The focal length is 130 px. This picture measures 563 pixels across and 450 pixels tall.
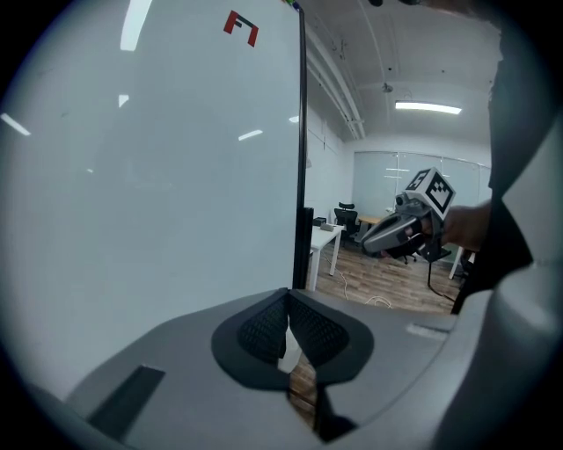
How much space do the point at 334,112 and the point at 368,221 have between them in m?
2.535

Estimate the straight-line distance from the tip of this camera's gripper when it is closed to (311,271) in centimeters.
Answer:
121.1

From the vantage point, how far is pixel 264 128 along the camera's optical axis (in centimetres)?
13.6

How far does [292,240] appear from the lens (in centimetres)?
22.7

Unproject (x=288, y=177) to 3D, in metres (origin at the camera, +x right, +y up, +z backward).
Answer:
(0.008, 0.068, -0.187)

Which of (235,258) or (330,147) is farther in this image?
(330,147)

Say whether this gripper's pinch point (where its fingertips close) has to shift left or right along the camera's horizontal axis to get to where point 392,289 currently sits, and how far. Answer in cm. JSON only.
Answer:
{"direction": "right", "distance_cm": 157.2}

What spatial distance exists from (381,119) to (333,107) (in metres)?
1.379

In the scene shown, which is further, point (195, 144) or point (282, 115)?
point (282, 115)

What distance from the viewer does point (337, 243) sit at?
1788mm

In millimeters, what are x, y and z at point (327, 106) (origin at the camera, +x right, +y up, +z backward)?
(920, 2402, -2126)

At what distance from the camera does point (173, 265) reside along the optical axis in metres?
0.087

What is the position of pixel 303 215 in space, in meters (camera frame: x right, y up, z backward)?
(0.038, 0.014, -0.235)

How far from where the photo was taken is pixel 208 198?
0.104m

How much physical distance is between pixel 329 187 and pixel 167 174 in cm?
278.0

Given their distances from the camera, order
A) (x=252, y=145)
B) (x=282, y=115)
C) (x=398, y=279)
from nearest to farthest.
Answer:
(x=252, y=145), (x=282, y=115), (x=398, y=279)

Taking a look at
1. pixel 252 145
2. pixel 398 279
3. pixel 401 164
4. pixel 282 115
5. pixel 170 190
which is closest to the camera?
pixel 170 190

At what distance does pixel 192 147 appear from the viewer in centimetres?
8.4

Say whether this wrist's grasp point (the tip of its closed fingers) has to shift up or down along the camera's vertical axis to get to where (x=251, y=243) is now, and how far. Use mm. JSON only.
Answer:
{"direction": "up", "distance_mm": 30}

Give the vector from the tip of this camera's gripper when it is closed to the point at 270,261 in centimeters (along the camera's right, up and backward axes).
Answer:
(-2.6, -0.1, -7.8)

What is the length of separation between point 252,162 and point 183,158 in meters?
0.070

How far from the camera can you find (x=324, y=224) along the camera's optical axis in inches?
64.22

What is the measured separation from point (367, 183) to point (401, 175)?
0.858 metres

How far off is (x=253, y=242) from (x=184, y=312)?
0.343ft

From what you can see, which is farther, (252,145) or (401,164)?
(401,164)

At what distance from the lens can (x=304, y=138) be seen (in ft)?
0.663

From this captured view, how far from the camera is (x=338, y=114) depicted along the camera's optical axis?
241.2 centimetres
